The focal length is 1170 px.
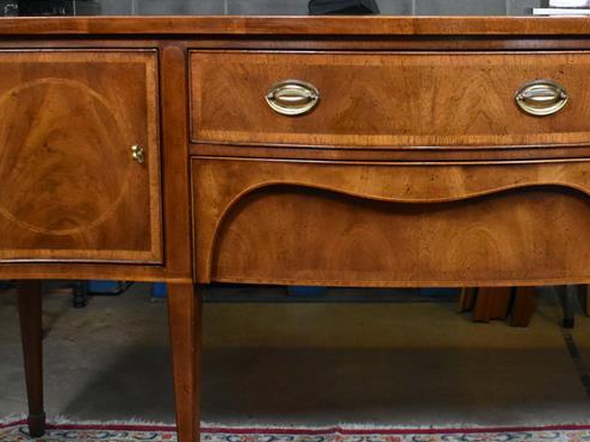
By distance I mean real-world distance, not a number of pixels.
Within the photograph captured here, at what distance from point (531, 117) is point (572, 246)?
0.78 feet

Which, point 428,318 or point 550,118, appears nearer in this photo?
point 550,118

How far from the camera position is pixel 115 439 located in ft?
8.45

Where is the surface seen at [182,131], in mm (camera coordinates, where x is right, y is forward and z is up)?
(-183, 1961, 147)

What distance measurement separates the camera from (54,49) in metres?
1.98

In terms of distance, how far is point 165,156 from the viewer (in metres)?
1.97

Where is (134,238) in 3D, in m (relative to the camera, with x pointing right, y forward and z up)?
(-0.27, 2.02, -0.03)

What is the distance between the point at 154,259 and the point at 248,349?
1.27 meters

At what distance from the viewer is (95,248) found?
6.66 feet

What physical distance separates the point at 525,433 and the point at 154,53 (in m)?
1.19

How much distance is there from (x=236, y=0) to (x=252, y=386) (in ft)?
5.28

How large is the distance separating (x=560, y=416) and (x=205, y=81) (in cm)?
122

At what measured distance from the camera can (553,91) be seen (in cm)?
188

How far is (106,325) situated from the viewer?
3.55 metres

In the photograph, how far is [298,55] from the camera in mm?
1910

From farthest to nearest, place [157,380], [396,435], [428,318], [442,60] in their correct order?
[428,318]
[157,380]
[396,435]
[442,60]

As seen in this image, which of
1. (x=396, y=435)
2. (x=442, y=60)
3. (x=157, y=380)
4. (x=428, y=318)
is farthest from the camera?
(x=428, y=318)

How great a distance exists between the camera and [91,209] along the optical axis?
2.02m

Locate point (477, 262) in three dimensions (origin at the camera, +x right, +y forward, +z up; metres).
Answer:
(0.31, 1.97, -0.07)

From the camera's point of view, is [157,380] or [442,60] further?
[157,380]

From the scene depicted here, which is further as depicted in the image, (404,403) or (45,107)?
(404,403)

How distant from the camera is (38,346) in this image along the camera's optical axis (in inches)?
102

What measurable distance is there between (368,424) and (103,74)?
3.49 ft
